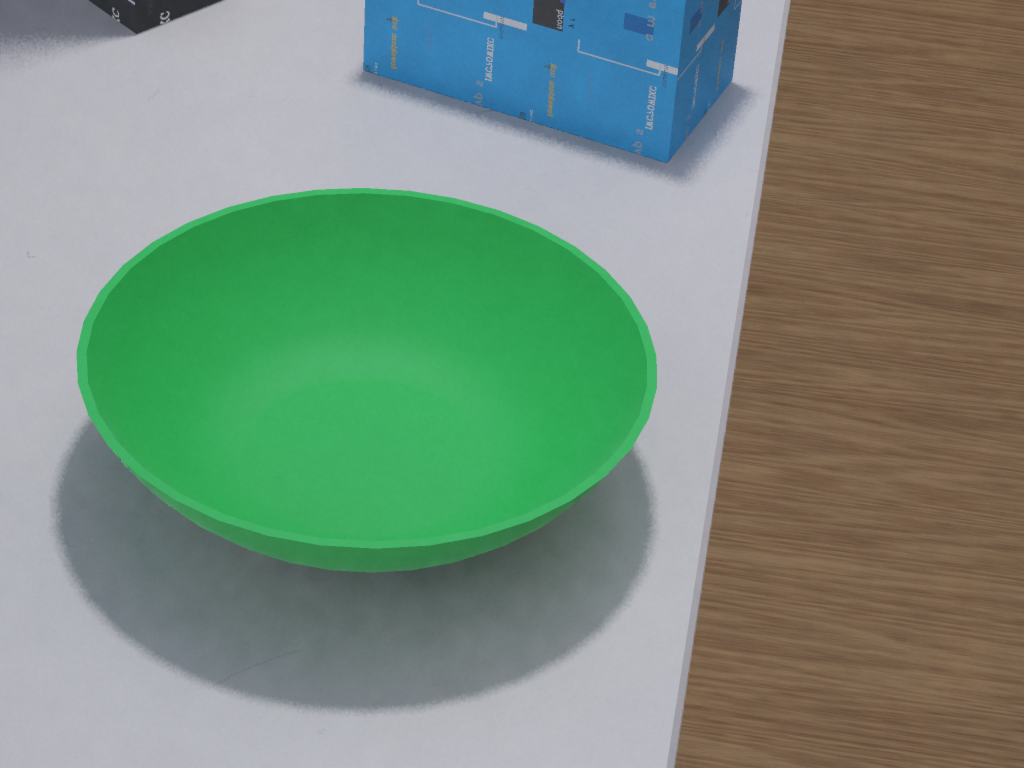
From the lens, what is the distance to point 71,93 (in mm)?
1029

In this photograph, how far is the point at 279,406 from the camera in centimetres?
89.0

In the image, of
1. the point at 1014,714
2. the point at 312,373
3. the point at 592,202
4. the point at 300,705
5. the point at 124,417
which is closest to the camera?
the point at 300,705

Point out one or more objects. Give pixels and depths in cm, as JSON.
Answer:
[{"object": "bowl", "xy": [366, 376], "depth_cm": 90.4}]

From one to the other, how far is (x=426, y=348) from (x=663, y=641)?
142 mm

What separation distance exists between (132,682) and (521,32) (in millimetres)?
317

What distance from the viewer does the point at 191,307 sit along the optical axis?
89.2 cm

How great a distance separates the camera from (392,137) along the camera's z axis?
1018mm

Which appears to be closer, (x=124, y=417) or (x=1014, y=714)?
(x=124, y=417)

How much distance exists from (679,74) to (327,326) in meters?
0.169

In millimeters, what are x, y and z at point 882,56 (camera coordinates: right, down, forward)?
(353, -312, 2701)

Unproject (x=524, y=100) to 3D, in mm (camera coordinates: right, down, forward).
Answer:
(5, -102, 1026)

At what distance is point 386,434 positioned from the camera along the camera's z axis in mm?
882

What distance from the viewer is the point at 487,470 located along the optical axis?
0.871 m

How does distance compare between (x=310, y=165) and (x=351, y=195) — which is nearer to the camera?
(x=351, y=195)

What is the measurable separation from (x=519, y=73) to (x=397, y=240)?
129mm

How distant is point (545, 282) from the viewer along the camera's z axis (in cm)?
90.0

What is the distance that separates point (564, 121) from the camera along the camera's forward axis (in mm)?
1023
